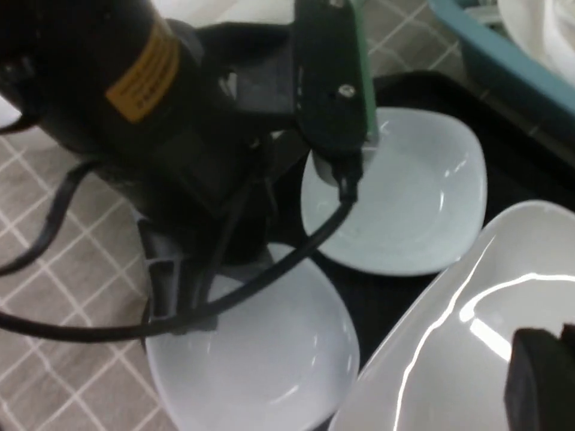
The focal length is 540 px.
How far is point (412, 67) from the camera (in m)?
0.435
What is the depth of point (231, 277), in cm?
29.3
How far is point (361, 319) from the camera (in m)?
0.369
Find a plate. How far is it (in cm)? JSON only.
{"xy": [407, 234], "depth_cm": 38.2}
